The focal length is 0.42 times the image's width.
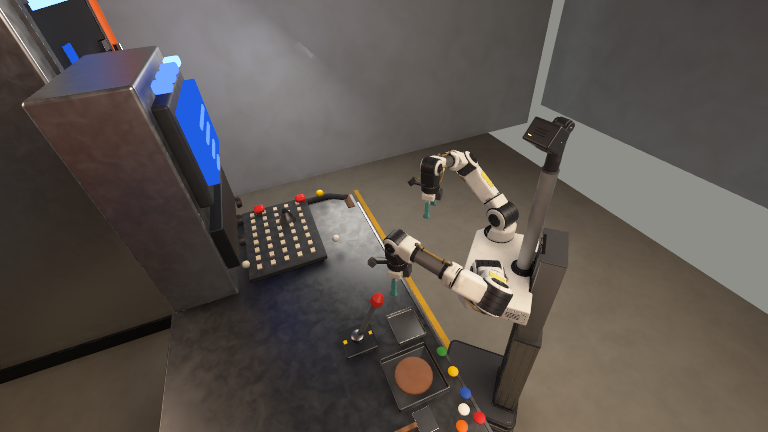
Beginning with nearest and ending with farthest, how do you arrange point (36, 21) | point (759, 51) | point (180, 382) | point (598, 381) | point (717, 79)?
point (180, 382) → point (36, 21) → point (598, 381) → point (759, 51) → point (717, 79)

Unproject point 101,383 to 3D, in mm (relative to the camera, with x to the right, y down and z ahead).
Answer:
(-1968, 1167, 2369)

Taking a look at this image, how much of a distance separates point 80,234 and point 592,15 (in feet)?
19.074

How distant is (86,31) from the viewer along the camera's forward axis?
83.18 inches

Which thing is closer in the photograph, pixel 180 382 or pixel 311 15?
pixel 180 382

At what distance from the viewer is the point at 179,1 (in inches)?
114.03

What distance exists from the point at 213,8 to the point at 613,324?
13.643ft

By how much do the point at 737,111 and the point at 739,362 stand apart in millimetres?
2567

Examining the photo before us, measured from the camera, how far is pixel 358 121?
13.553 ft

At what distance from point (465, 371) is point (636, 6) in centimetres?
454.8

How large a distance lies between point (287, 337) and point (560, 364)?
181.8cm

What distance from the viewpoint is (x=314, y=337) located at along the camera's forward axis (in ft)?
5.224

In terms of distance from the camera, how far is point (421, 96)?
13.954 feet

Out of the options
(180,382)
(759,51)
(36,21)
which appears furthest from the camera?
(759,51)

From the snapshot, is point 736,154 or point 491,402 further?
point 736,154

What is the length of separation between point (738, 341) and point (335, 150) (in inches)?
155.65

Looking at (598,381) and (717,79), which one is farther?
(717,79)

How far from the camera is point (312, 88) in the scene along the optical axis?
3.710 metres

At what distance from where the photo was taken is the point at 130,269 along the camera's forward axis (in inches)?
90.52

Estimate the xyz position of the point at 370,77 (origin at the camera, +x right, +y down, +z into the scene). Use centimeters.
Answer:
(-15.4, -158.0, 387.8)

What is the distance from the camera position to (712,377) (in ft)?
7.058

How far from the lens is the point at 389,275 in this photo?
3.587 ft

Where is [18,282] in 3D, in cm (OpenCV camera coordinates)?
(-223.1, 40.6, 207.5)
